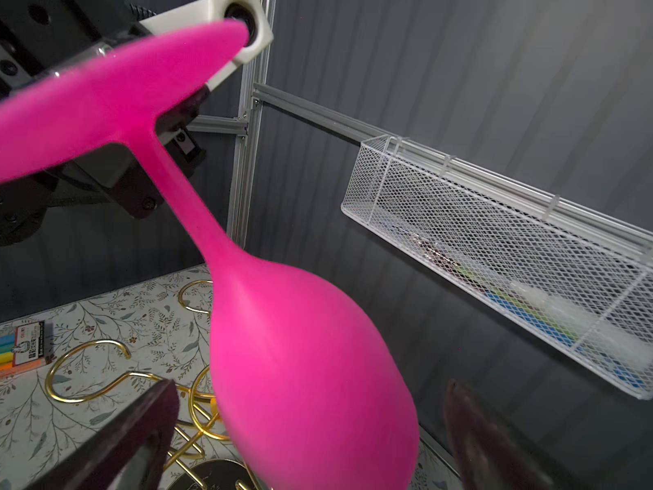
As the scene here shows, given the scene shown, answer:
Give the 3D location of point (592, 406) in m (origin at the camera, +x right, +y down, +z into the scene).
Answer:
(0.368, 0.209, 0.406)

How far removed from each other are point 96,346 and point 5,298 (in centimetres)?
22.5

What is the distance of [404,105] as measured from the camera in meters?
0.480

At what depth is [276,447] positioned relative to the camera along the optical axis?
9.5 cm

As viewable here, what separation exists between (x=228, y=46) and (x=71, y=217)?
2.332 feet

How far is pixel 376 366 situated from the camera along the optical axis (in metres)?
0.107

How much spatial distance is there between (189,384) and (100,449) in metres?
0.533

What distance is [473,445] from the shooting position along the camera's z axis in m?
0.084

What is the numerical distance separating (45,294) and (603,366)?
94.2 centimetres

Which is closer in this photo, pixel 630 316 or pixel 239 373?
pixel 239 373

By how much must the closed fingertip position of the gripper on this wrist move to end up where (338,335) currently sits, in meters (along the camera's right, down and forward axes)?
(0.010, -0.018, 0.005)

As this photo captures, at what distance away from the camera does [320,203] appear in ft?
2.160

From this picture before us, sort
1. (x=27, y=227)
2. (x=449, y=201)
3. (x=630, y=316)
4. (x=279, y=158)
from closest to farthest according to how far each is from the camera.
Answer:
(x=27, y=227)
(x=630, y=316)
(x=449, y=201)
(x=279, y=158)

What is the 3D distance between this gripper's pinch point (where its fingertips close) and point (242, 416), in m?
0.025

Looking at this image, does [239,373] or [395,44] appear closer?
[239,373]

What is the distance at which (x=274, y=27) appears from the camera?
0.633 m

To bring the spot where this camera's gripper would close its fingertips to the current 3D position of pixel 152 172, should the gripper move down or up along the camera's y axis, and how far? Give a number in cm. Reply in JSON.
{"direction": "up", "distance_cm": 6.7}

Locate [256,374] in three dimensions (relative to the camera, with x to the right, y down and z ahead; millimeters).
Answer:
(-24, 41, 92)

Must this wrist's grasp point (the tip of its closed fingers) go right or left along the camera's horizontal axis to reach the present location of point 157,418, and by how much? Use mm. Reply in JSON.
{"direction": "left", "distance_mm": 45}

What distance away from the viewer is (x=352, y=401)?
9.7 cm

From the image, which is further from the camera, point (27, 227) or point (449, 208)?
point (449, 208)

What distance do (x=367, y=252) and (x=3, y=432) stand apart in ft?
2.114

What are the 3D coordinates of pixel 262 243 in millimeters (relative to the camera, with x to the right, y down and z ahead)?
(-202, -6, 847)

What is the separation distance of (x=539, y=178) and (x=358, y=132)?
0.972ft

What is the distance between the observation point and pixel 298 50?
23.80 inches

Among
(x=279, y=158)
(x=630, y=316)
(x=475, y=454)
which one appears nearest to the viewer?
(x=475, y=454)

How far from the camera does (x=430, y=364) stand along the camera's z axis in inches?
21.89
